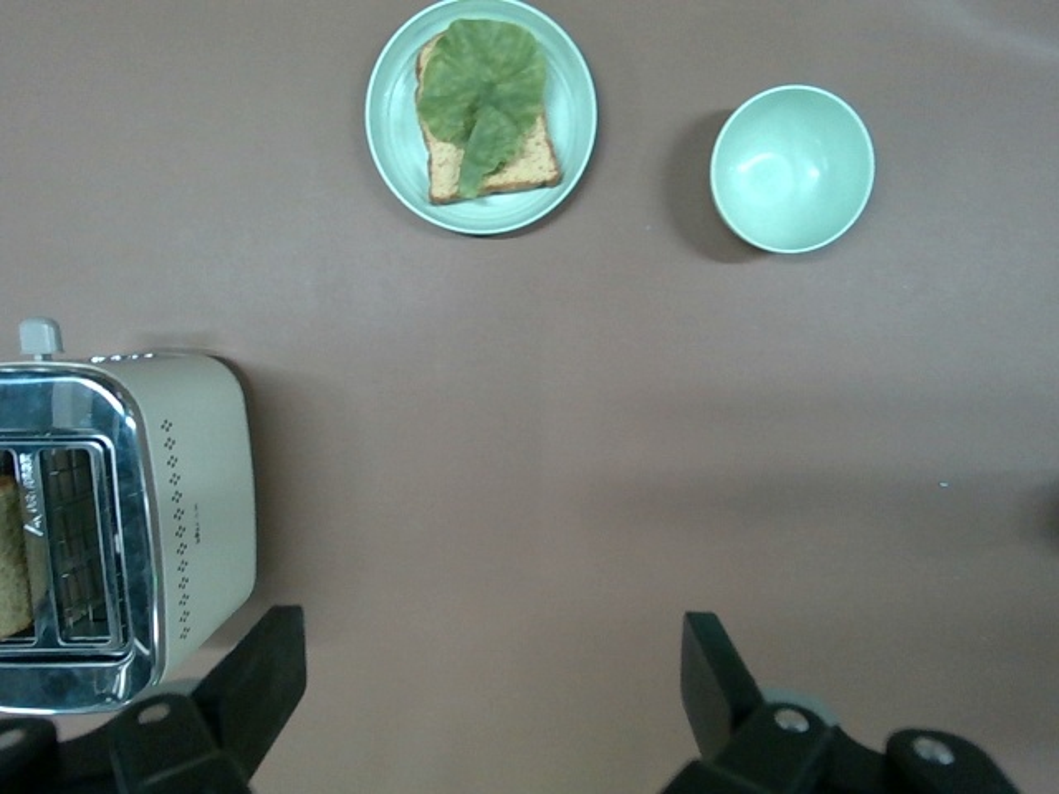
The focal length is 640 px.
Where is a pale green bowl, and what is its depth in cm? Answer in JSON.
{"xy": [791, 166], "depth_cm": 56.8}
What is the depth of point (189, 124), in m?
0.57
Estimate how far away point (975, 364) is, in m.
0.60
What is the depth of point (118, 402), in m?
0.43
